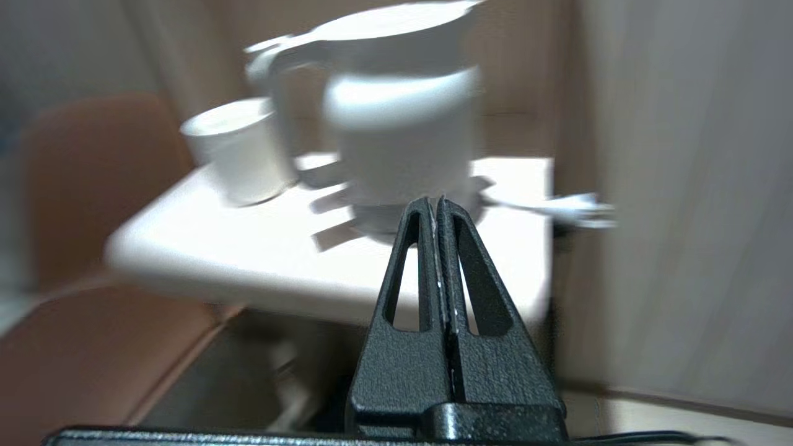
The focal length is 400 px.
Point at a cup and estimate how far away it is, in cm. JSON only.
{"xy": [238, 152], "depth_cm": 44.6}
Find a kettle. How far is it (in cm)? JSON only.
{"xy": [396, 105], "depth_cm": 30.1}
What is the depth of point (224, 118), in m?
0.490
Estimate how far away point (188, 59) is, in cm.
59.3
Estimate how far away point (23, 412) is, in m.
0.631
